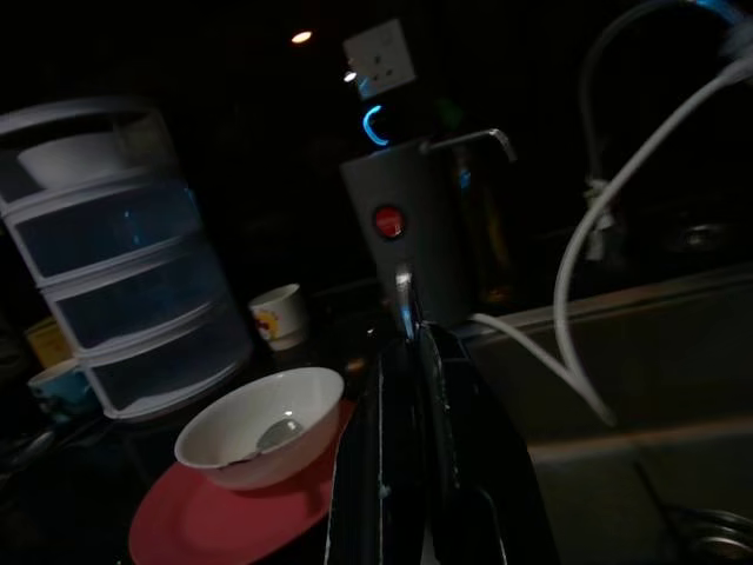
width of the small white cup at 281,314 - 0.080 m.
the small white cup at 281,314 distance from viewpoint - 0.729 m.
